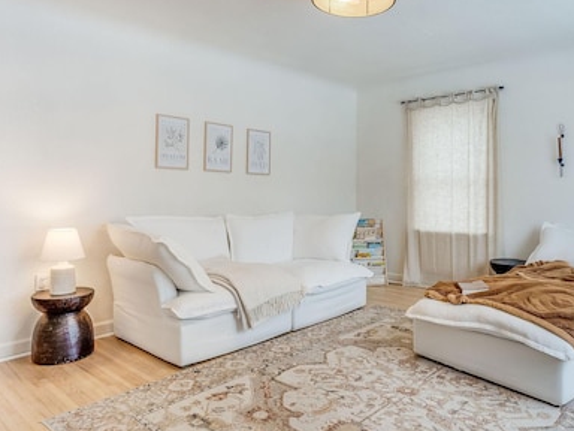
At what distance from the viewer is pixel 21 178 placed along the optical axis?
129 inches

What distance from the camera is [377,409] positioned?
2290 mm

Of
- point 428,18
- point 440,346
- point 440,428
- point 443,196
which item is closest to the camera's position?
point 440,428

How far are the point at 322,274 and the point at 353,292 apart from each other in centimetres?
52

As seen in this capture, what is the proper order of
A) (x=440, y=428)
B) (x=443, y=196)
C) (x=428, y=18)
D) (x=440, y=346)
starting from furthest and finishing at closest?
1. (x=443, y=196)
2. (x=428, y=18)
3. (x=440, y=346)
4. (x=440, y=428)

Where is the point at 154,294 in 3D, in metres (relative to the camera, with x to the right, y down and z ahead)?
(-0.86, 0.52, 3.06)

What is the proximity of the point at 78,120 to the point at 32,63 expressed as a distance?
472mm

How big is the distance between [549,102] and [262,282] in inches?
128

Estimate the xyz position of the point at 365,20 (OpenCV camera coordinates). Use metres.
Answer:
(0.63, -1.54, 3.44)

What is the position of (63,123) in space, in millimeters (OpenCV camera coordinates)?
(-1643, -688, 3472)

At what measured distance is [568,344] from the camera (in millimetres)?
2174

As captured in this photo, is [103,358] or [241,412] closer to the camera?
[241,412]

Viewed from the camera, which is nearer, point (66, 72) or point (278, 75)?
point (66, 72)

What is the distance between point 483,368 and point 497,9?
250cm

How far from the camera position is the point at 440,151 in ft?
16.0

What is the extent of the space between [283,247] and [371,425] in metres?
2.38

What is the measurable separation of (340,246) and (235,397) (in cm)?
213

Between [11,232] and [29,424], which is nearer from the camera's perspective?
[29,424]

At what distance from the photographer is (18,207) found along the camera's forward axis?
328 cm

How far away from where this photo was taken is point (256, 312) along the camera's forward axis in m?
3.16

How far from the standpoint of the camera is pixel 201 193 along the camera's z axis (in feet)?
14.3

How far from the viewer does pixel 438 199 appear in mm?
4918

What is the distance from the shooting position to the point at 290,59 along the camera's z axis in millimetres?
4500
